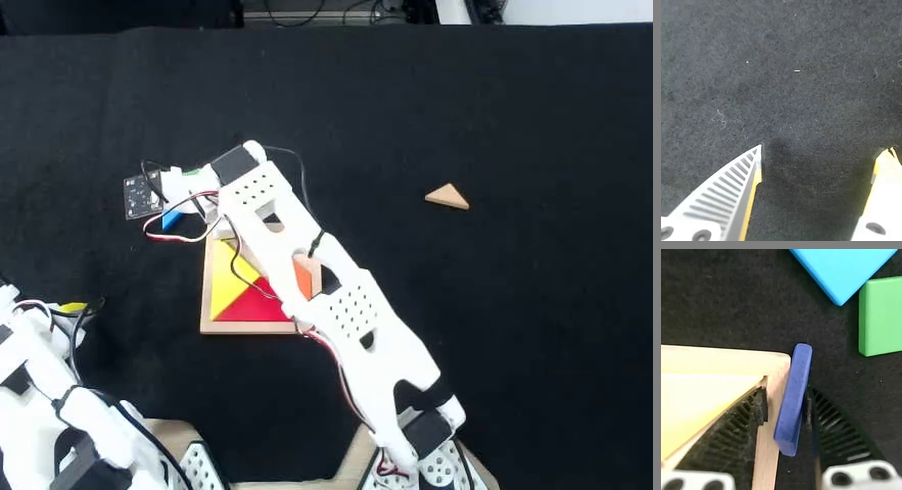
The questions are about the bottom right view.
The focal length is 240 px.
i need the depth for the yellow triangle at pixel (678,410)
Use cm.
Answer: 13 cm
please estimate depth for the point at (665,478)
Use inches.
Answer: 3 in
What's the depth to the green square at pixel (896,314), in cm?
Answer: 12 cm
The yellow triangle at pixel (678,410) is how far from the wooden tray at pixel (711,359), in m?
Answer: 0.03 m
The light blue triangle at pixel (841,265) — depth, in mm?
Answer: 108 mm
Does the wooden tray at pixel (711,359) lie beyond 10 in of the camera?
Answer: No
